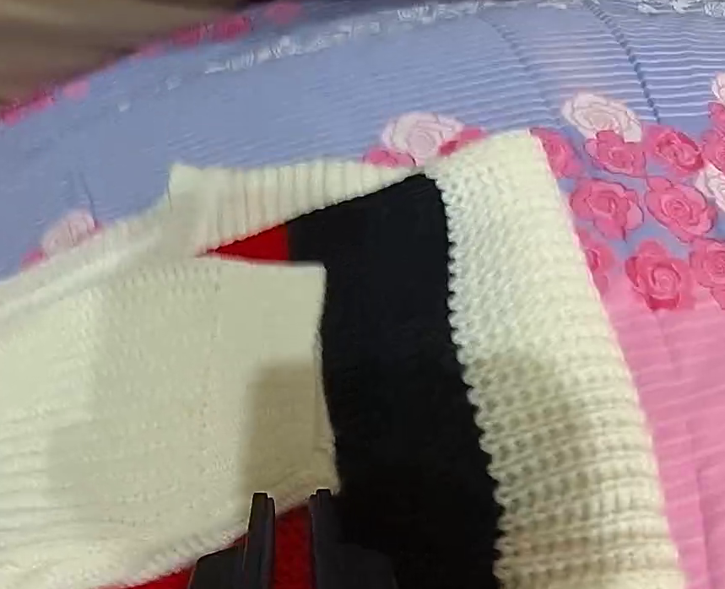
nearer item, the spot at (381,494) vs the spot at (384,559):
the spot at (384,559)
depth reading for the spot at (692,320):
18 cm
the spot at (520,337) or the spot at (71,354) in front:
the spot at (520,337)
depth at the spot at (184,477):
14 cm
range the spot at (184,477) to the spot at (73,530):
4 cm
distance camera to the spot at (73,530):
14 cm
